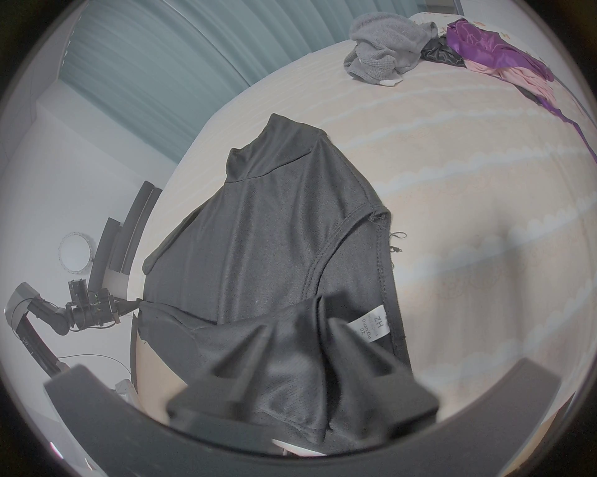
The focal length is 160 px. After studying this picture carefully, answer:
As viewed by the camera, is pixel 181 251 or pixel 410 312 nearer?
pixel 410 312

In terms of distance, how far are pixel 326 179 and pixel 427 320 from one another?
0.493 feet

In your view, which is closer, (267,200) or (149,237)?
(267,200)

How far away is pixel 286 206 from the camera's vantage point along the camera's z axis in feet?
0.574

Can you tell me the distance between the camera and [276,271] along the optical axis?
0.152 m

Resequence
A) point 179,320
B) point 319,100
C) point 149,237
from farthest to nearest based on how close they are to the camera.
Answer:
1. point 149,237
2. point 319,100
3. point 179,320

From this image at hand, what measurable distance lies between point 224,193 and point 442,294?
30.4 centimetres

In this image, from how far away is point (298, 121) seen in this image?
0.807 ft

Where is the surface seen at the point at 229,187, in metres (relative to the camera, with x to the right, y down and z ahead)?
(-0.116, -0.085, 0.252)

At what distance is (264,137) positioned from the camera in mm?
263

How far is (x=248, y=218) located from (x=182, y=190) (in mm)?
430

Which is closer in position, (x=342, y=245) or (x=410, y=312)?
(x=410, y=312)

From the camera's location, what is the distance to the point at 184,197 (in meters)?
0.408

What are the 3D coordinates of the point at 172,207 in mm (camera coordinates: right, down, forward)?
(-419, -103, 448)

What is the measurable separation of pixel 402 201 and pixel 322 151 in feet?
0.349

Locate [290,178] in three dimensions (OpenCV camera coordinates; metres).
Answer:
(-0.009, -0.074, 0.189)

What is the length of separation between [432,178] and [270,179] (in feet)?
0.603

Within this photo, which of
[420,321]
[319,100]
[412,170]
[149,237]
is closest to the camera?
[420,321]

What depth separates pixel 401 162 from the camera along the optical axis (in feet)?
0.428

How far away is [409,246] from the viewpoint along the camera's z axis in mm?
106

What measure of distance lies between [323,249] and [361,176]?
0.253 feet

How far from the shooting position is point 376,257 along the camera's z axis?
4.46 inches

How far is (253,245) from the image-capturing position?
0.586 ft
